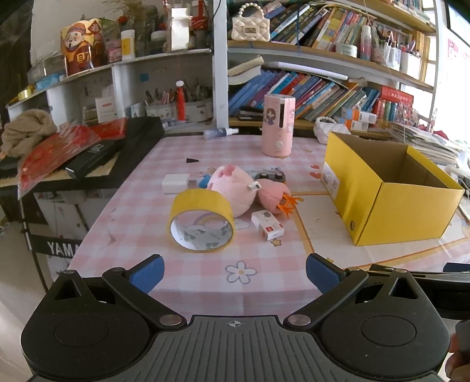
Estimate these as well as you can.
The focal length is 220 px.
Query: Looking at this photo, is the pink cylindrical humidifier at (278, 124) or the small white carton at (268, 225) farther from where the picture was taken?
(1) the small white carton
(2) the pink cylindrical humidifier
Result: 2
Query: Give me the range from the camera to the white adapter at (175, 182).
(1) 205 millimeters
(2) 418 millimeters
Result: 2
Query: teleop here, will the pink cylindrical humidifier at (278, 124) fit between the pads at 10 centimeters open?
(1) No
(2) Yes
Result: 2
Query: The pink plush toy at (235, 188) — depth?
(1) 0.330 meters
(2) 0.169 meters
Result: 1
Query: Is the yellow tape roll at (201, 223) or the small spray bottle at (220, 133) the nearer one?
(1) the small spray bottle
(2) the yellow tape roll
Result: 2
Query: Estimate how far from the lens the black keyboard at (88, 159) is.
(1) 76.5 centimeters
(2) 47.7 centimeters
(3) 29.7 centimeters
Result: 2
